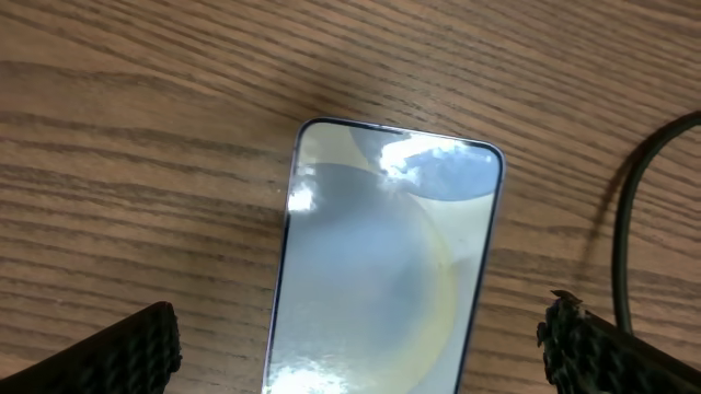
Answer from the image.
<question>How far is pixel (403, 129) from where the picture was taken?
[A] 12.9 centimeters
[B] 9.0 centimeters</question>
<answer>A</answer>
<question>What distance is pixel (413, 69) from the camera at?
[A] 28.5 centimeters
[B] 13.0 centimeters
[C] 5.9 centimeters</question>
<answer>B</answer>
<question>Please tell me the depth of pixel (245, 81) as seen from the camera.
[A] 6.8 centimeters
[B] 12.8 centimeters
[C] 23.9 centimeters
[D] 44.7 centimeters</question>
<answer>B</answer>
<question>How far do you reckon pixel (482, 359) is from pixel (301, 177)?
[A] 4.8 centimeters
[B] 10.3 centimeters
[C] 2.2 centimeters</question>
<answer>B</answer>
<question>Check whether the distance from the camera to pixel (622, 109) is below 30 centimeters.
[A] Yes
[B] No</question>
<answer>A</answer>
